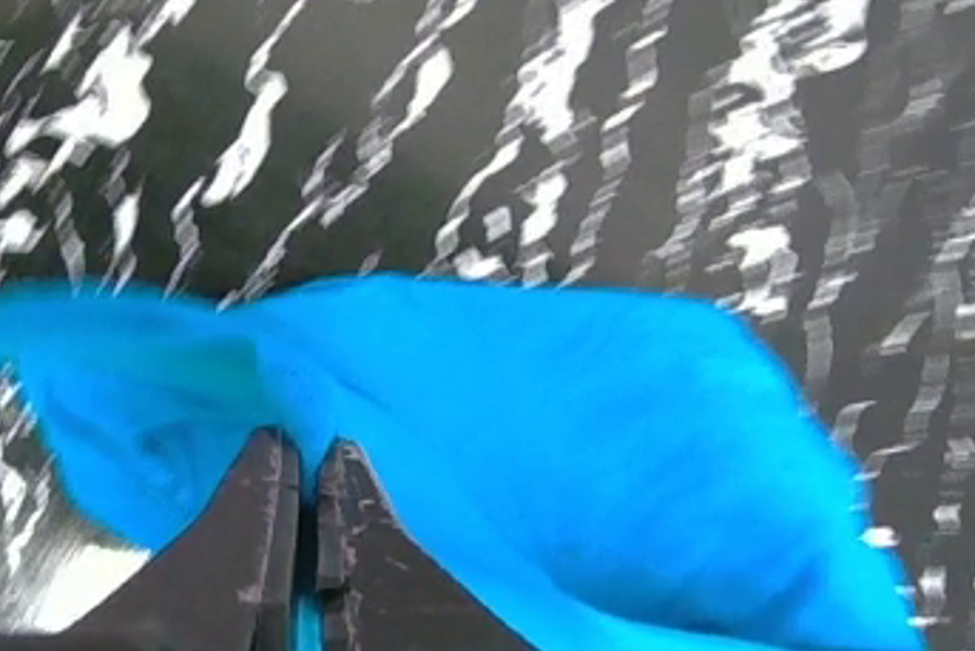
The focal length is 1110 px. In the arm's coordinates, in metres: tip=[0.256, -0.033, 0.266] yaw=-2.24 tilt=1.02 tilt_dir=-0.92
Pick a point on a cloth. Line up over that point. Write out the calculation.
Cloth: at (675, 558)
Spot straight below the gripper: (50, 444)
Gap right in the image ≈ 0.195 m
Gap up in the image ≈ -0.037 m
Image right, in the arm's axes = (cos(yaw), sin(yaw)) = (cos(-2.24), sin(-2.24)) = (-0.620, -0.784)
Image up, in the arm's axes = (-sin(yaw), cos(yaw)) = (0.784, -0.620)
Move = gap right * image right + gap up * image up = 0.195 * (-0.620, -0.784) + (-0.037) * (0.784, -0.620) = (-0.150, -0.130) m
Goal = tip + move = (0.256, -0.033) + (-0.150, -0.130) = (0.106, -0.163) m
Length of the move = sqrt((-0.150)^2 + (-0.130)^2) = 0.198 m
Already lined up (within 0.02 m)? 0.198 >= 0.02, so no
